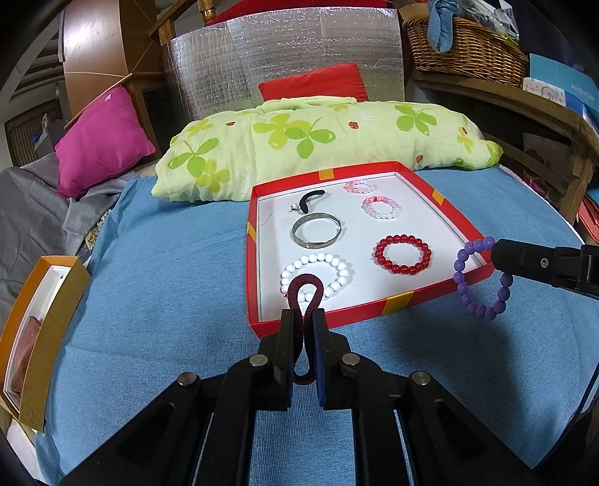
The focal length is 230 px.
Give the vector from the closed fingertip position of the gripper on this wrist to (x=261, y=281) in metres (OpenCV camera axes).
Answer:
(-0.041, -0.008, 0.116)

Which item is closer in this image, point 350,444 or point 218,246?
point 350,444

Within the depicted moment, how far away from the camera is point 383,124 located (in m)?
0.36

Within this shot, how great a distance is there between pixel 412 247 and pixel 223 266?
233 mm

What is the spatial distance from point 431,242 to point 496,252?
0.499ft

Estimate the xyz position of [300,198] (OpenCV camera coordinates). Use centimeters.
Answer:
(0.2, -9.3, 36.1)

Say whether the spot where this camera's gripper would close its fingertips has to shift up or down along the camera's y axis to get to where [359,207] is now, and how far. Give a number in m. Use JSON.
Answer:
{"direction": "up", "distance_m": 0.105}

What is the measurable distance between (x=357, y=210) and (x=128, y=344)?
353 mm

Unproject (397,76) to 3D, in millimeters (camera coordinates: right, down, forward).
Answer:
(420, -777, 691)

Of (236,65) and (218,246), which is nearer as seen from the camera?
(218,246)

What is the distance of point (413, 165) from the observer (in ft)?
1.25

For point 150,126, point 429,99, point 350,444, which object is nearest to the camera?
point 350,444

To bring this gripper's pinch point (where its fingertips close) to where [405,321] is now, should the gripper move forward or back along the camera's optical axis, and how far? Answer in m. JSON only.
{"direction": "forward", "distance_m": 0.057}

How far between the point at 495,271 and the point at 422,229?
0.11 metres

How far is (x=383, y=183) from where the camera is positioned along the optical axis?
36.0 centimetres

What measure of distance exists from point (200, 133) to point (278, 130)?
0.18 meters

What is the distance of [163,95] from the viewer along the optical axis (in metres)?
0.69

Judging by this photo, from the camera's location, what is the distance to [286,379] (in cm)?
7.4

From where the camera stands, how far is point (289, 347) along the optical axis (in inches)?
3.50

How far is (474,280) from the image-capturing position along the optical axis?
0.629 feet

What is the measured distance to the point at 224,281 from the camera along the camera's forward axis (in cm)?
26.3

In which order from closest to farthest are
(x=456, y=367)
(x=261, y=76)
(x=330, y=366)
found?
(x=330, y=366) < (x=456, y=367) < (x=261, y=76)

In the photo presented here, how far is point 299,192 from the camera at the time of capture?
37.7 centimetres

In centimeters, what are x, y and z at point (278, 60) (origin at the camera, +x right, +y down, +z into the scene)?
(-8.4, -80.1, 68.0)

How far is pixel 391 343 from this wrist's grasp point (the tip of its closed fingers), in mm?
99

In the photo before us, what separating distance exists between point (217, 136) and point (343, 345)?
44.8 centimetres

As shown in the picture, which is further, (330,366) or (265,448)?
(265,448)
